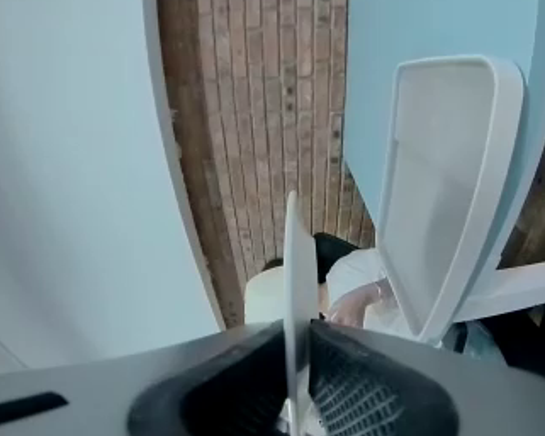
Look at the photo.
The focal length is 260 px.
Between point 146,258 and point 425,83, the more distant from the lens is point 146,258.
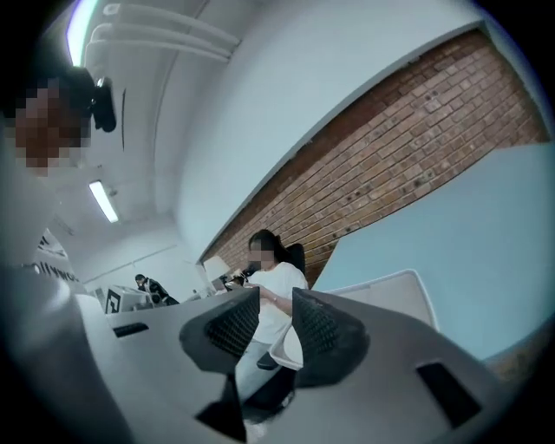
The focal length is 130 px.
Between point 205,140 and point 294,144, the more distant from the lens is point 205,140.
